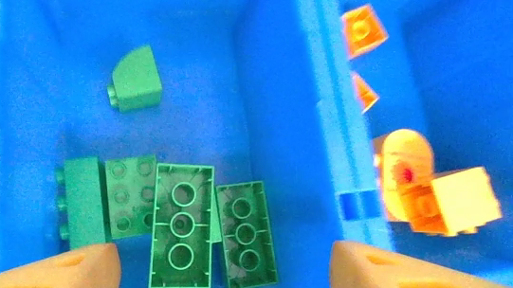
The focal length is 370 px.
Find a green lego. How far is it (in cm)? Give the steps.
Position in the image: (249, 261)
Edge pixels: (240, 184), (253, 286)
Size in the image = √((253 − 240)² + (286 − 184)²) = 103 px
Real size ≈ 6.3 cm
Depth = focal length × real size / size in the image = 370 × 6.3 / 103 = 22.6 cm
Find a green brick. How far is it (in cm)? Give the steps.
Position in the image: (130, 175)
Edge pixels: (130, 158), (136, 234)
Size in the image = √((136 − 130)² + (234 − 158)²) = 76 px
Real size ≈ 4.6 cm
Depth = focal length × real size / size in the image = 370 × 4.6 / 76 = 22.4 cm
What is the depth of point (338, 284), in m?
0.09
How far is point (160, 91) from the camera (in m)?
0.24
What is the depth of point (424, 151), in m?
0.26
